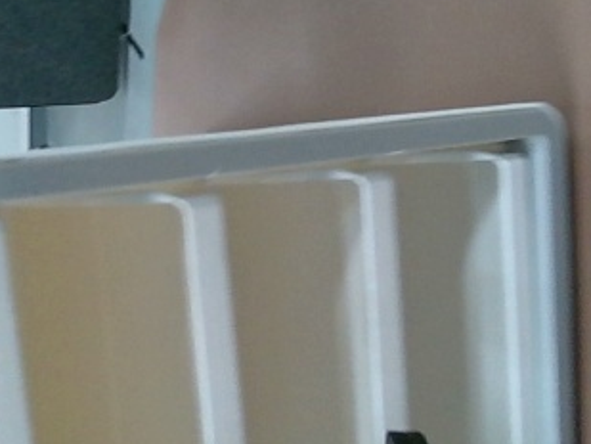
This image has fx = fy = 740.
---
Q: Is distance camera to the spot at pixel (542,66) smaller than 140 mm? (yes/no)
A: No.
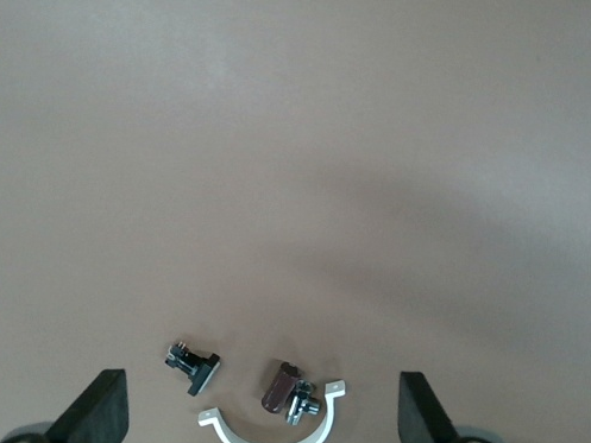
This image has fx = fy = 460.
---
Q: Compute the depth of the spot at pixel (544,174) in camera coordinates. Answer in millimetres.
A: 550 mm.
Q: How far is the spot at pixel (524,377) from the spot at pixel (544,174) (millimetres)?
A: 270 mm.
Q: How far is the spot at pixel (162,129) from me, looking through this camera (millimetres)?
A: 544 mm.
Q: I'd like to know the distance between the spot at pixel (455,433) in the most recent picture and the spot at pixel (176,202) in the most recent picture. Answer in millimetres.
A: 491 mm.
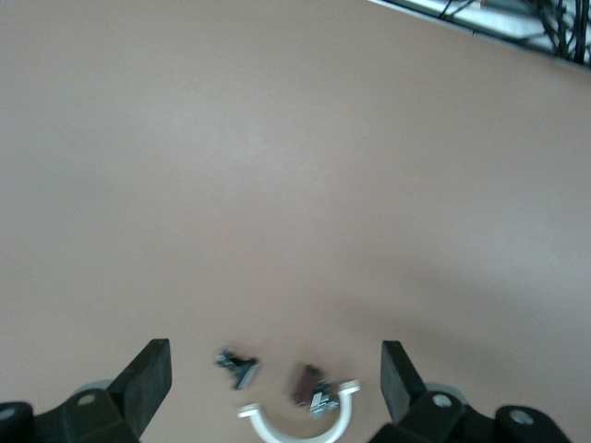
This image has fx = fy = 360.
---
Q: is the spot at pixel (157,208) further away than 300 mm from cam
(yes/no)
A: Yes.
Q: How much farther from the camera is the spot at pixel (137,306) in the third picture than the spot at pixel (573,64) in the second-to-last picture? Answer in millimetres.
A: 96 mm.
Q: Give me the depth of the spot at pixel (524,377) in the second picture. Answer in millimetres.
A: 608 mm.
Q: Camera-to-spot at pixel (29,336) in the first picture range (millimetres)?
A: 208 mm.
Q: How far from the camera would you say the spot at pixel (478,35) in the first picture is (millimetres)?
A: 335 mm.
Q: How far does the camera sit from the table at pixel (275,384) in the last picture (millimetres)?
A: 602 mm.
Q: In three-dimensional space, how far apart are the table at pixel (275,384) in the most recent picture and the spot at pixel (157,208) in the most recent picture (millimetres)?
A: 358 mm.
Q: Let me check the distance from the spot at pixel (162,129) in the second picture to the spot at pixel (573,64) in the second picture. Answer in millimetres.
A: 480 mm.
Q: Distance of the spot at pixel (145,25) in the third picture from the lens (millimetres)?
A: 587 mm.
